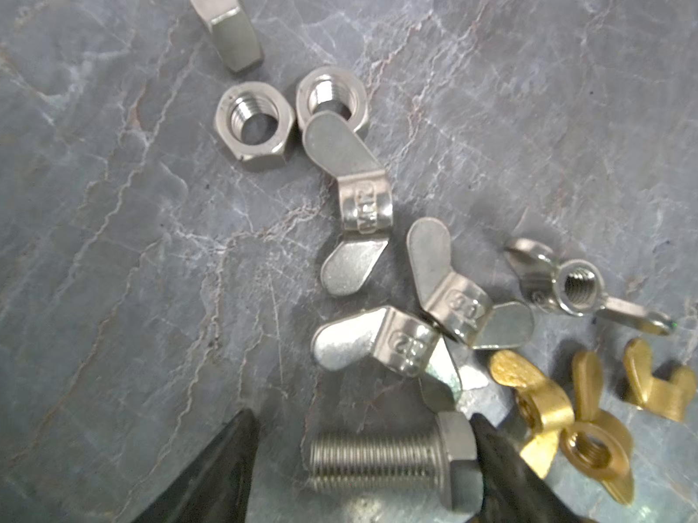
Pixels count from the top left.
Which is the closer of the two, the wing nuts at [402, 348] or the spot at pixel [660, 377]? The wing nuts at [402, 348]
Measure the silver bolt at [384, 458] to the spot at pixel [653, 283], straight line. Approx. 0.116 metres
What's the spatial distance between the spot at pixel [530, 295] and the spot at pixel [427, 97]? Approx. 0.075 metres
the depth at the spot at pixel [530, 295]? Approx. 0.100 metres
What's the distance to the spot at pixel [653, 283] from the camera position? Approx. 0.107 metres
Looking at this photo, what's the depth of the silver bolt at [384, 458]? Approx. 0.086 metres
Estimate, in the real 3D scene, the distance from the spot at pixel [496, 56] to the wing nuts at [402, 348]. Approx. 0.106 metres
